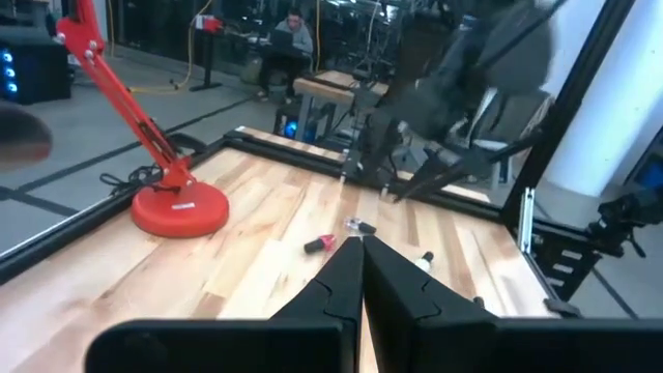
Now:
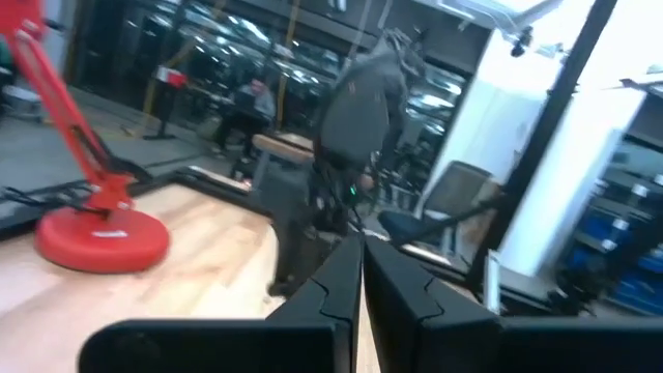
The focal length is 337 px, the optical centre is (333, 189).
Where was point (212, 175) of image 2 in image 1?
[257, 134]
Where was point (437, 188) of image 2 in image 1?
[488, 113]
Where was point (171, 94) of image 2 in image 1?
[210, 41]
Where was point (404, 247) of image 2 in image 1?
[443, 188]
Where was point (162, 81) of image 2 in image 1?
[199, 29]
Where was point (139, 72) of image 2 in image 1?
[177, 21]
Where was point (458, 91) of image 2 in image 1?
out of view
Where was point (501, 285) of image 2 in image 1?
[539, 220]
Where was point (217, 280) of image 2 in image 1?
[270, 235]
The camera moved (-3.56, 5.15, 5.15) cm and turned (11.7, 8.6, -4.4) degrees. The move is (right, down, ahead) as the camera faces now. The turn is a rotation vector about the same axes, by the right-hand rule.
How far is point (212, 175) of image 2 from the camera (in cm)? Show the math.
Match in image 1: (257, 134)
Lens distortion: small
Corrected for the turn = (257, 134) rotated by (-11.7, -8.6, 4.4) degrees = (205, 195)
Parallax in y = 195 - 175 = 20 px
Pixels from centre = 195 - 189 = 6 px
Depth = (focal length * move down - pixels from centre * move ahead) / parallax = (337 * 5.15 - 6 * 5.15) / 20 = (1735.55 - 30.9) / 20 = 1704.65 / 20 = 85.2 cm
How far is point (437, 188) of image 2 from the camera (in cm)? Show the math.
Match in image 1: (488, 113)
Lens distortion: small
Corrected for the turn = (488, 113) rotated by (-11.7, -8.6, 4.4) degrees = (430, 195)
Parallax in x = 430 - 437 = -7 px, too small to triangulate
Depth by eye ≈ 267.2 cm
